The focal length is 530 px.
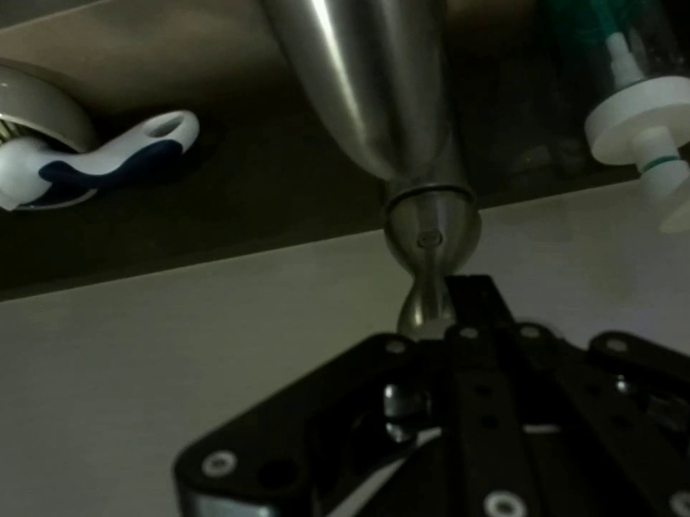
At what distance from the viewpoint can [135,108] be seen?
0.395 m

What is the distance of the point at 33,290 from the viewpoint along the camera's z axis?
17.68 inches

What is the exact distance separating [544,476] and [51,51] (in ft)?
1.224

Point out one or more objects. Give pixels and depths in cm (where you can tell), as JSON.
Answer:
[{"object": "lever", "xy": [428, 306]}, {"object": "brush", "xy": [105, 164], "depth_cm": 36.1}]

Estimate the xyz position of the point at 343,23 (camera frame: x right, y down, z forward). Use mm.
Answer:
(0, -44, 98)

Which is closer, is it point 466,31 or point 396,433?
point 396,433

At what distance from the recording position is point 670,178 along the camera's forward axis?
0.246 meters

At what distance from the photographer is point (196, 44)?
1.121 feet

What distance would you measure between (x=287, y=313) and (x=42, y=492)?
0.718ft

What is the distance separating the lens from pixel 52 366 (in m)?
0.426

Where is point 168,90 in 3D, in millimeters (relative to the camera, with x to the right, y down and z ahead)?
(-124, -119, 381)

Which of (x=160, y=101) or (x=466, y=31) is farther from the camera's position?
(x=160, y=101)

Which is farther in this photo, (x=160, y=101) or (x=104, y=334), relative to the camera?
(x=104, y=334)

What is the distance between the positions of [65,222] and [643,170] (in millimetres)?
425

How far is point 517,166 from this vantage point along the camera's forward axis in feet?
1.190

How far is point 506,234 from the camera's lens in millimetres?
362

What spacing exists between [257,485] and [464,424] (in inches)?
1.39

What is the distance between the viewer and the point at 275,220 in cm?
40.3
